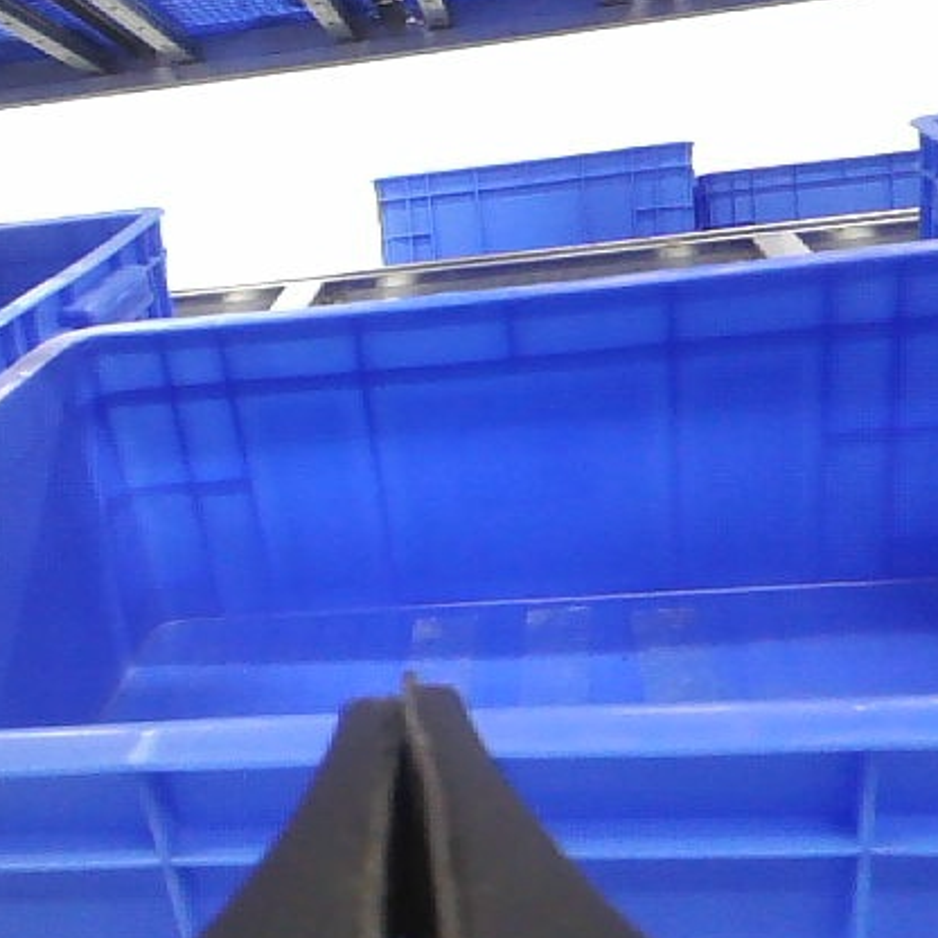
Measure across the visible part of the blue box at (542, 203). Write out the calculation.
Actual span ≈ 41.6 cm
Edges: (382, 222), (693, 186)
Apparent span = √((693 - 382)² + (222 - 186)²) = 313 px
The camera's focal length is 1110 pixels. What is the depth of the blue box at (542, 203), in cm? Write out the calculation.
Distance = focal length · actual span / apparent span = 1110 · 41.6 / 313 = 147.5 cm
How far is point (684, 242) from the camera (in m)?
1.15
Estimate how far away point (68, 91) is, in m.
2.19
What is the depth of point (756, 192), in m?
1.76
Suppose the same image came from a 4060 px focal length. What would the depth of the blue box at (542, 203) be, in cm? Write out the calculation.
Distance = focal length · actual span / apparent span = 4060 · 41.6 / 313 = 539.6 cm
